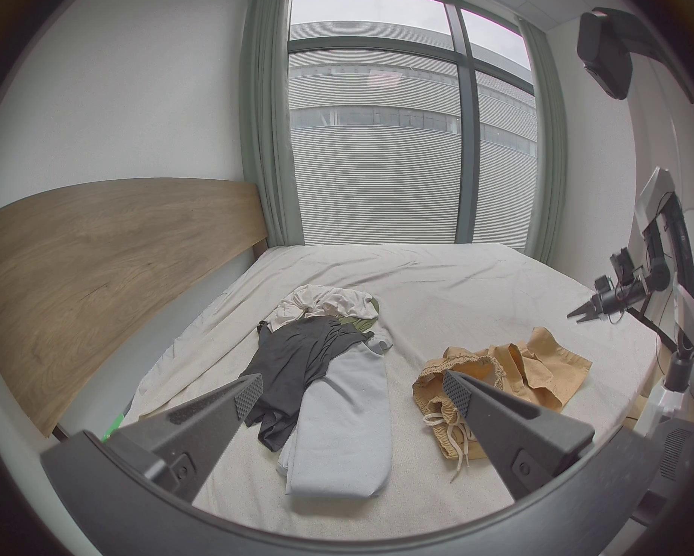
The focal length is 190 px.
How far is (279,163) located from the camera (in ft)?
3.71

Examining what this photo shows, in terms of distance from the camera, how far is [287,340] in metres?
0.43

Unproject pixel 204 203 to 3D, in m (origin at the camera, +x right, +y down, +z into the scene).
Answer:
(-0.608, -0.317, 0.688)

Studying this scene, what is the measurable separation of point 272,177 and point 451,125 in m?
1.46

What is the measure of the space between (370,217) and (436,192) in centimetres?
59.0

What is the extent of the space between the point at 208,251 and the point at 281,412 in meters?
0.72

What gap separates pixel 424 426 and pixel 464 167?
176.4 cm

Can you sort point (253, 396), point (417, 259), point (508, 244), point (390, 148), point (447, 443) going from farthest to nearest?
point (508, 244)
point (390, 148)
point (417, 259)
point (447, 443)
point (253, 396)

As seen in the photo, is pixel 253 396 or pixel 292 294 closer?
pixel 253 396

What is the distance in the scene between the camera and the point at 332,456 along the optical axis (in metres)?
0.22

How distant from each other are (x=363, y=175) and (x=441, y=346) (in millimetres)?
1307

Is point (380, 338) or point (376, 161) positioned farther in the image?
point (376, 161)

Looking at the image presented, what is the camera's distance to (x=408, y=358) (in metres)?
0.43

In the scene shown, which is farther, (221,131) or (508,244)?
(508,244)

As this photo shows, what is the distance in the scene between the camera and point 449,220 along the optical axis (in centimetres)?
150.2

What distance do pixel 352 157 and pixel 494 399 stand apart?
156.1 centimetres

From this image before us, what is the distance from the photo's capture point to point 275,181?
1.20m

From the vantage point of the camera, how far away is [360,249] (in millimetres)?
1282

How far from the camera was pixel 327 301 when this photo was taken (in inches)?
23.22

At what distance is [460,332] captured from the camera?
1.648 feet

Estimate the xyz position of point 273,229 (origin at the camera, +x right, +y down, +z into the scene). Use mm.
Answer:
(-534, -350, 1344)

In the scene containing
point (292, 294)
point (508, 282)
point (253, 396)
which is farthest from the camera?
point (508, 282)

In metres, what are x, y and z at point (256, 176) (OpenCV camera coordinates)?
(-0.630, -0.702, 1.185)
